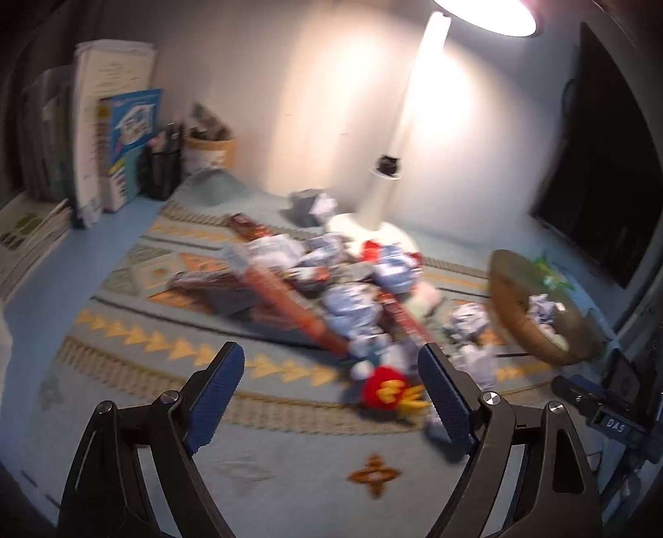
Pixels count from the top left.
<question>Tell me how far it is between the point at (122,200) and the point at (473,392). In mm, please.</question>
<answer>537 mm.</answer>
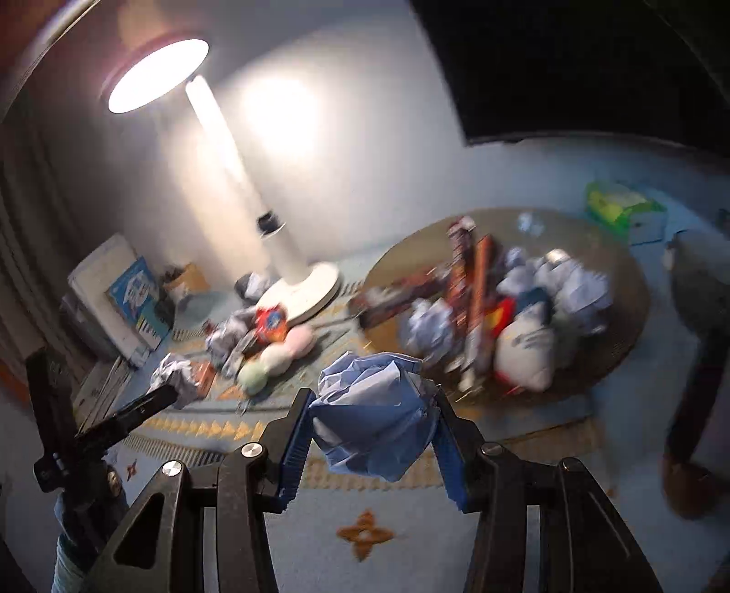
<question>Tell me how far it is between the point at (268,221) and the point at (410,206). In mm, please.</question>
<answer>237 mm.</answer>
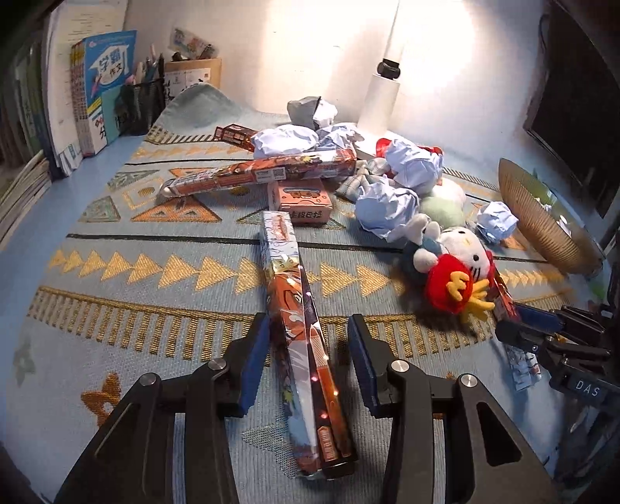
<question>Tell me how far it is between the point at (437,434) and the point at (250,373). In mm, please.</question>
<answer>114 mm.</answer>
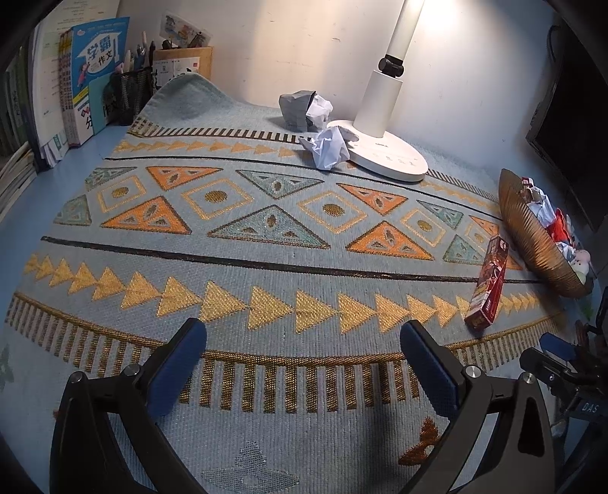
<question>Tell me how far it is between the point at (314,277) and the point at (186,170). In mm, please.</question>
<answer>164 mm.</answer>
